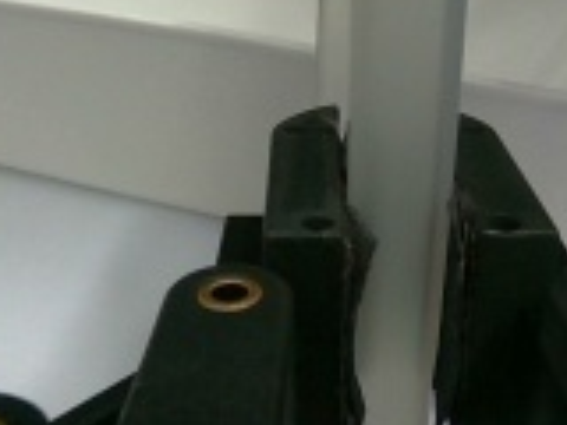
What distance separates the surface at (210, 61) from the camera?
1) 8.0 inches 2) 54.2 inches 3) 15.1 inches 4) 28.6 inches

1

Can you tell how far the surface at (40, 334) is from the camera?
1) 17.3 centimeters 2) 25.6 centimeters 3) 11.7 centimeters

2

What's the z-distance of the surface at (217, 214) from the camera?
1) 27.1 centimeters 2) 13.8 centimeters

1

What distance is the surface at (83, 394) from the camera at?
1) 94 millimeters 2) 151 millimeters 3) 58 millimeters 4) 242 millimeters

4

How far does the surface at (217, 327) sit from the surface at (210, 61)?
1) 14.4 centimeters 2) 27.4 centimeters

1

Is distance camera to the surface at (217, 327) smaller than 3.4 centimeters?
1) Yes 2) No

2

